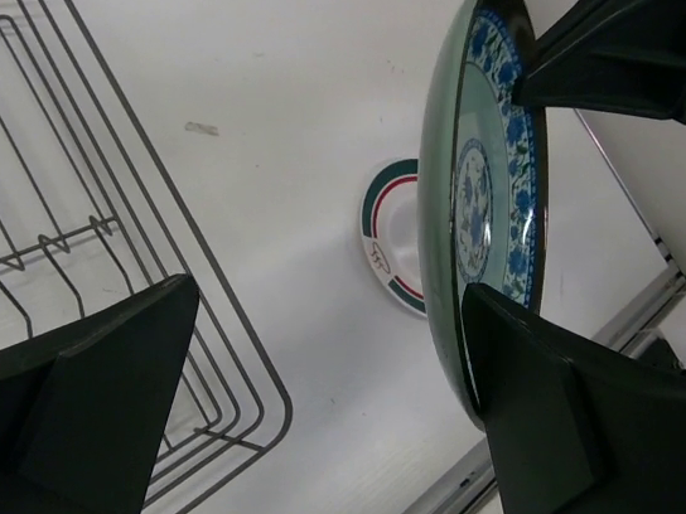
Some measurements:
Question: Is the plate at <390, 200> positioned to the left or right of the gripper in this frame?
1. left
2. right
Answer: 2.

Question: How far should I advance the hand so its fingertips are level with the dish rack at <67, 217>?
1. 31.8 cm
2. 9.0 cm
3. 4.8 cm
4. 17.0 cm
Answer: 4.

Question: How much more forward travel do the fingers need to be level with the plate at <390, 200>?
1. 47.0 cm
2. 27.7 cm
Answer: 2.

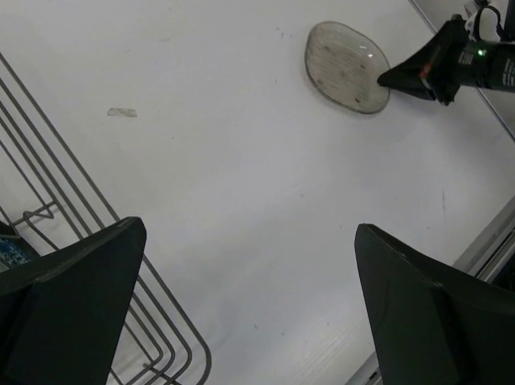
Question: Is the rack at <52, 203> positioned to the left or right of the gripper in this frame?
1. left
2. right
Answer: 1.

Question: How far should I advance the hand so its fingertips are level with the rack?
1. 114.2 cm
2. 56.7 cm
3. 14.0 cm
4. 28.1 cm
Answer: 3.

